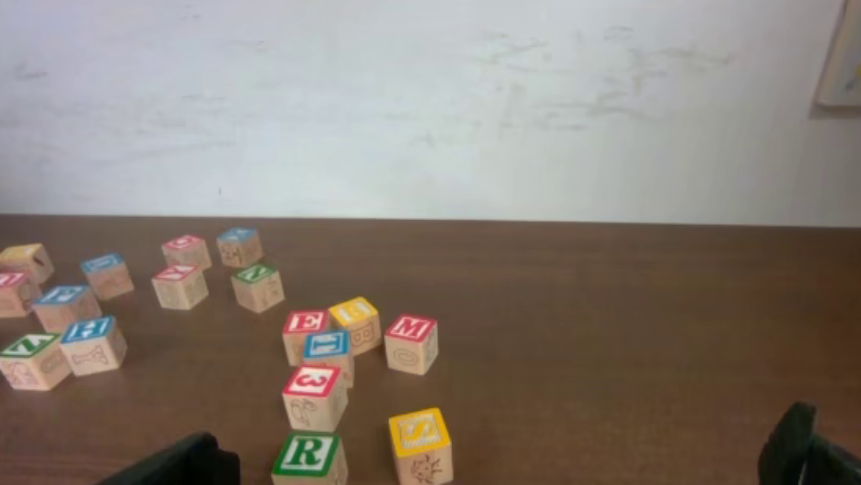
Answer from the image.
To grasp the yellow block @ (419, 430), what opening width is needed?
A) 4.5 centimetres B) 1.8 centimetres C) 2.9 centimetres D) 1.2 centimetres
C
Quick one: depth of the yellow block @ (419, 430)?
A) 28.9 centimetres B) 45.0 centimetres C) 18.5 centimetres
A
